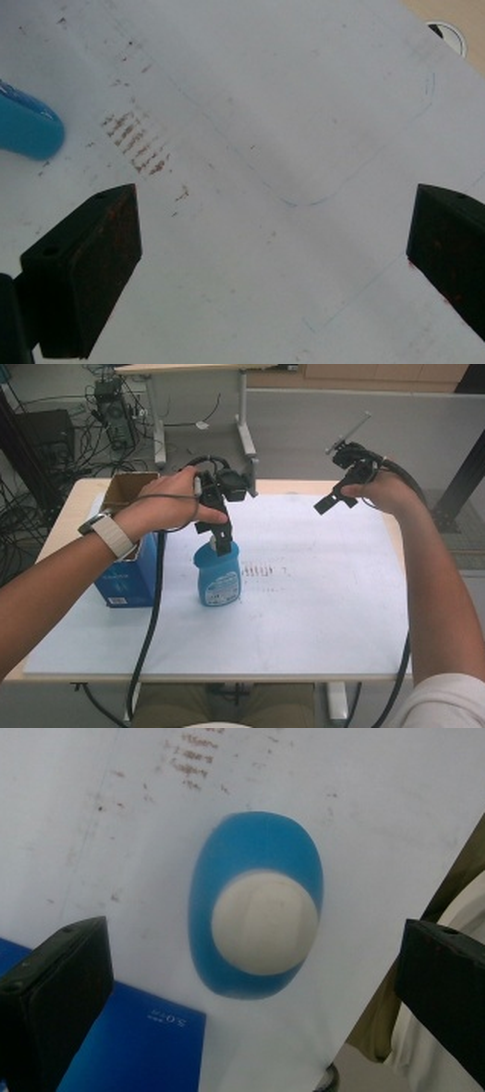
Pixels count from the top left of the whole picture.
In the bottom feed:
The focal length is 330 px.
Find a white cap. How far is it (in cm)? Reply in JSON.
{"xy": [263, 924], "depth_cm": 9.2}
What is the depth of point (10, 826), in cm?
27.6
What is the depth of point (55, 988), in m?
0.069
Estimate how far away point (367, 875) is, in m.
0.285
